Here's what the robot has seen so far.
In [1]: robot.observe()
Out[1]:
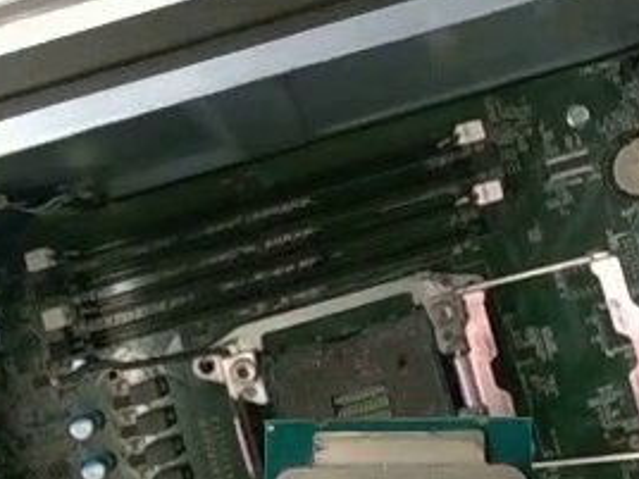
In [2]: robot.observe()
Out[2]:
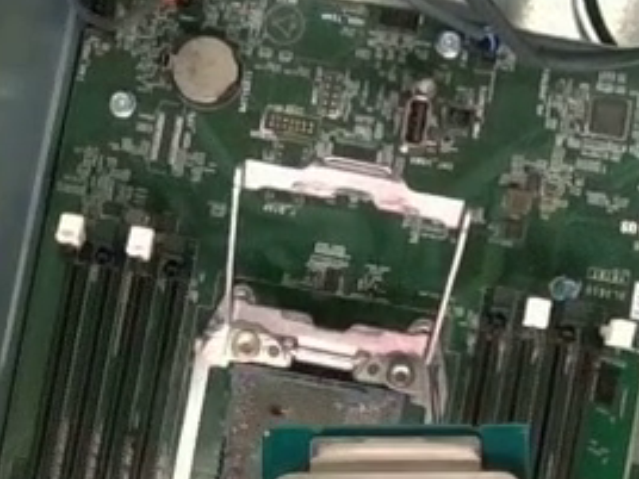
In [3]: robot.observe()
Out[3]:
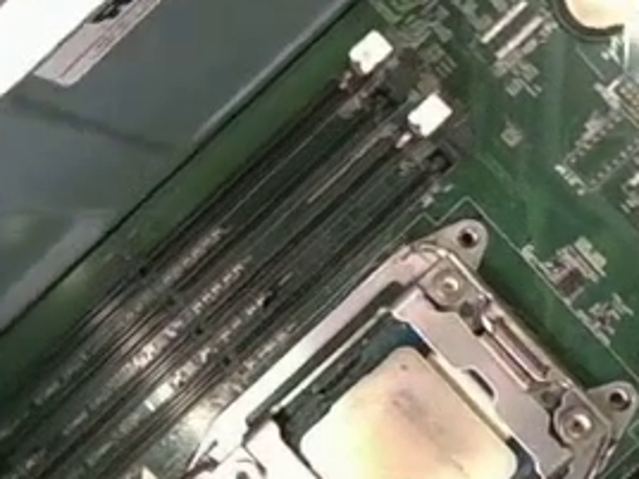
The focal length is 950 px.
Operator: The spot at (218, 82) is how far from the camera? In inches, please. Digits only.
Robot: 8.2
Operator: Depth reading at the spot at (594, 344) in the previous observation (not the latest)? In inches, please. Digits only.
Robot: 10.7
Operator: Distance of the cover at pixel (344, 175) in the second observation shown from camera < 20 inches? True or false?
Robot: True
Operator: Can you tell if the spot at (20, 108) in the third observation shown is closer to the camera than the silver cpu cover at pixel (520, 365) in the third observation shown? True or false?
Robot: True
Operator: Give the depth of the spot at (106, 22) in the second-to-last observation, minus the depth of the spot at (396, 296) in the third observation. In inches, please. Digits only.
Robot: 1.4
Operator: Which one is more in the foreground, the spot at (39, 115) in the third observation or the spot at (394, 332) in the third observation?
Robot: spot at (39, 115) in the third observation
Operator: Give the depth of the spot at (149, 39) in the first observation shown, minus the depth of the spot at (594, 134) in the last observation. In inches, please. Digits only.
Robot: -2.3
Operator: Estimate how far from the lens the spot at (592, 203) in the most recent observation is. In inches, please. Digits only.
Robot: 9.3
